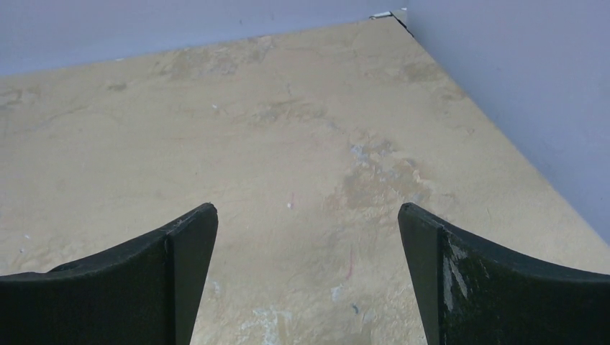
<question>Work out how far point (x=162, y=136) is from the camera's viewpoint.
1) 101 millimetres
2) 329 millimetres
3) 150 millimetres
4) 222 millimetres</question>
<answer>2</answer>
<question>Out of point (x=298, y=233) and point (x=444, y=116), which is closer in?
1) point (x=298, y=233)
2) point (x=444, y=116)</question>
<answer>1</answer>
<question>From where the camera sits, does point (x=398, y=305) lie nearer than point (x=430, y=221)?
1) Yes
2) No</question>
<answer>2</answer>
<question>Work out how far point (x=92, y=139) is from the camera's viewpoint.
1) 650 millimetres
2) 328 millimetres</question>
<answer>2</answer>
